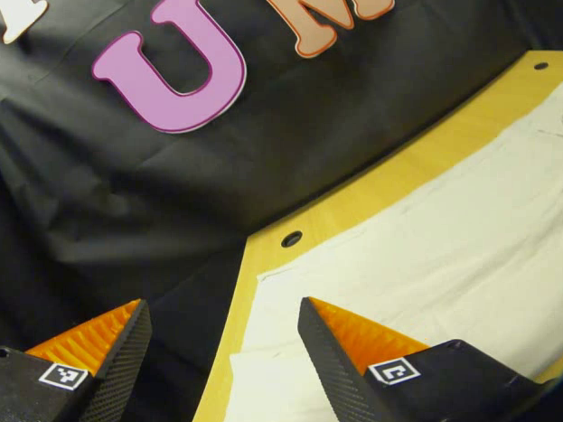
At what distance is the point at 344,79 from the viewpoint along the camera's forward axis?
59.4cm

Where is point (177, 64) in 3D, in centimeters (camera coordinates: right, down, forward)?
(-21.2, -35.6, 51.6)

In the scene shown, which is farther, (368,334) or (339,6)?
(339,6)

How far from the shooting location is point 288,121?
2.039ft

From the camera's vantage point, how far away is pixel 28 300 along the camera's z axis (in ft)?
1.592

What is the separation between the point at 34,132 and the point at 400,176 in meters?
0.907

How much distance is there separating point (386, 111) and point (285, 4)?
0.374 m

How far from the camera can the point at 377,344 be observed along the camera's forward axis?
0.108 meters

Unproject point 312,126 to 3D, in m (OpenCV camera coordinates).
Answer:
(0.076, -0.215, 0.638)

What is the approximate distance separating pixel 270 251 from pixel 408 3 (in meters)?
0.813

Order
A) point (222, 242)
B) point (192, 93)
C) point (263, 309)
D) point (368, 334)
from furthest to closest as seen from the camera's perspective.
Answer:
point (222, 242) → point (192, 93) → point (263, 309) → point (368, 334)

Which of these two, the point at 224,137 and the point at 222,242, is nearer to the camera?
the point at 224,137

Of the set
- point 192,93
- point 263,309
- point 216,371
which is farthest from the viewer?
point 192,93

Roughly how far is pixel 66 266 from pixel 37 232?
140 mm

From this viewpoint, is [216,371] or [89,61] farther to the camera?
[89,61]

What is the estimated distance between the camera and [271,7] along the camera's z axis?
49.0cm

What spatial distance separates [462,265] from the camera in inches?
12.06

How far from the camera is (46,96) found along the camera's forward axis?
1.600 feet

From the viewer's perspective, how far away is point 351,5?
51.1 cm

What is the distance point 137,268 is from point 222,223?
0.921 ft

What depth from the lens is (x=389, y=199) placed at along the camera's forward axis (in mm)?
562

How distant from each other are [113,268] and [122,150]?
0.382 metres

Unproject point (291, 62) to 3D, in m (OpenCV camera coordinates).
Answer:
(0.036, -0.362, 0.557)
